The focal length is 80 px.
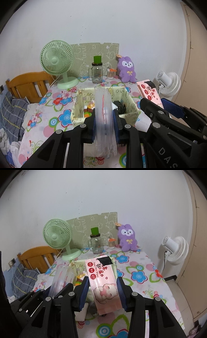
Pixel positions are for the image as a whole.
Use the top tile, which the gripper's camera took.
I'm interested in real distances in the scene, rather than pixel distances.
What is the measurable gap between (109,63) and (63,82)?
39.3cm

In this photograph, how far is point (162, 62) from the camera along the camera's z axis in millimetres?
673

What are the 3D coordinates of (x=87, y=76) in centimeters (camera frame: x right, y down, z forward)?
(-13.8, -11.3, 65.0)

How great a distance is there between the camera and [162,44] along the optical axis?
1.833ft

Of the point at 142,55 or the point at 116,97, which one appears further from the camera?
the point at 142,55

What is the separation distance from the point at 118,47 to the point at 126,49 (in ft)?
0.237

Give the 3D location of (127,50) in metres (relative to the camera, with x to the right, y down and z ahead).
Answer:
(0.190, -0.329, 0.588)

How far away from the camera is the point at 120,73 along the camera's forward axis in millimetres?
577

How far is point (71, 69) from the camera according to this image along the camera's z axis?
1.991 feet

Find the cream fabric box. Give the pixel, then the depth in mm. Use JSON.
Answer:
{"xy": [130, 102], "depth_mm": 255}

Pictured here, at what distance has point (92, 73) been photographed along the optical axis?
1.697ft

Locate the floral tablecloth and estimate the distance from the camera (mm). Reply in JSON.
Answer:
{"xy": [51, 116], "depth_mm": 291}

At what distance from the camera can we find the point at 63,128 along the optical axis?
249mm

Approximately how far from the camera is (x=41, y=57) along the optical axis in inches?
12.54

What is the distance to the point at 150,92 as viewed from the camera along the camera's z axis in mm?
115

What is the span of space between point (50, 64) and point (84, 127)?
0.429 metres

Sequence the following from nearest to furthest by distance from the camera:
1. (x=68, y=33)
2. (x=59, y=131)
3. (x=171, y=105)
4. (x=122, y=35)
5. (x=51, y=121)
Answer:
(x=59, y=131) < (x=171, y=105) < (x=51, y=121) < (x=68, y=33) < (x=122, y=35)

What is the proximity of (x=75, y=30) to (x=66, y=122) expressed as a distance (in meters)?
0.610

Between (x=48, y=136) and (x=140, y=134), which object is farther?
(x=48, y=136)
